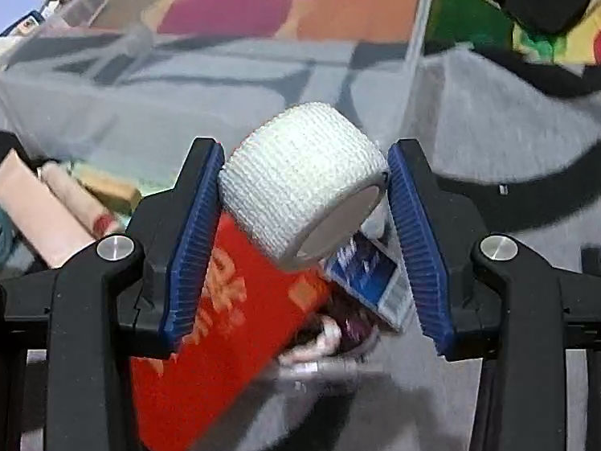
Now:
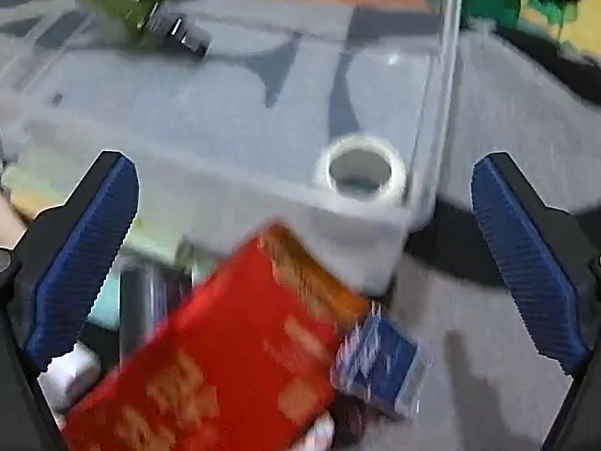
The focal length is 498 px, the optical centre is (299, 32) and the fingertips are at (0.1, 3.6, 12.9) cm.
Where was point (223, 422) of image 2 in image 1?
[248, 306]
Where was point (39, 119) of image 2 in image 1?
[102, 132]
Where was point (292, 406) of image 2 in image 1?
[299, 296]
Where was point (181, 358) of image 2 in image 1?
[218, 254]
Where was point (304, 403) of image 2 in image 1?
[307, 296]
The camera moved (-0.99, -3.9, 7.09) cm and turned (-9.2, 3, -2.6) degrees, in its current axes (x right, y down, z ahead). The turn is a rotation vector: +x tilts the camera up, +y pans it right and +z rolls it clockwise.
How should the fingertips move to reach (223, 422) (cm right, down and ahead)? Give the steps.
In image 1: (248, 306)
Lens distortion: too large to triangulate
Depth ≈ 11.2 cm
Right of the camera ≈ -2.2 cm
Down from the camera ≈ 11.5 cm
From the fingertips = (right, down, depth) − fingertips = (-2.2, 11.5, 11.2) − (0.1, 3.6, 12.9) = (-2.3, 7.9, -1.7) cm
If I closed now, would that point be between the fingertips? no
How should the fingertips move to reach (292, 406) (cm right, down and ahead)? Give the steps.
In image 1: (299, 296)
Lens distortion: too large to triangulate
Depth ≈ 12.3 cm
Right of the camera ≈ -0.2 cm
Down from the camera ≈ 11.7 cm
From the fingertips = (right, down, depth) − fingertips = (-0.2, 11.7, 12.3) − (0.1, 3.6, 12.9) = (-0.3, 8.1, -0.6) cm
If I closed now, would that point be between the fingertips? no
